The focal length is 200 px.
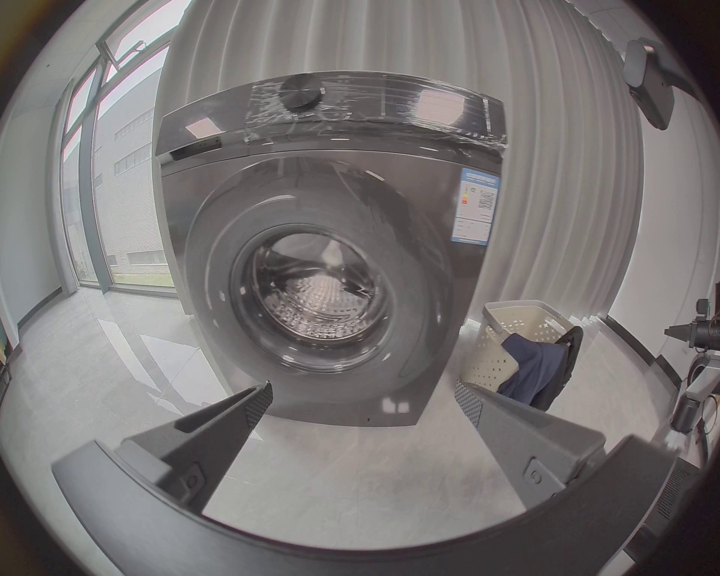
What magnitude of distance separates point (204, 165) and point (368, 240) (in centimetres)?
29.4

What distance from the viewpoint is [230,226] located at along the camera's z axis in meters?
0.27

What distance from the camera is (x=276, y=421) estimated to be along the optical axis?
1.795 feet

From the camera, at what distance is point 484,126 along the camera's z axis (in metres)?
0.19

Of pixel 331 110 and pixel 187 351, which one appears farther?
pixel 187 351

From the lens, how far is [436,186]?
0.24m

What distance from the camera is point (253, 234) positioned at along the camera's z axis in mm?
285

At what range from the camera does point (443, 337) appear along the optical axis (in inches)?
14.39

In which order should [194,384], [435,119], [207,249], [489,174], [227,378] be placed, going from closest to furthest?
[435,119] < [489,174] < [207,249] < [227,378] < [194,384]

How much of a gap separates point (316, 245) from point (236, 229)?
0.435ft

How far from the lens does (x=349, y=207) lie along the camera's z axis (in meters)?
0.27

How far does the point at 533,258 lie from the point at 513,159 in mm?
545

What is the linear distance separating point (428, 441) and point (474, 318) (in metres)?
0.80

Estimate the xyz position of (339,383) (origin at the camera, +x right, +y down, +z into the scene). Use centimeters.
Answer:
(-4.8, 23.0, 43.8)

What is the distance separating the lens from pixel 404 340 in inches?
14.74

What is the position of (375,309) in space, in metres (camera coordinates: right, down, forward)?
(0.029, 0.039, 0.355)

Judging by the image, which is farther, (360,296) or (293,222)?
(360,296)

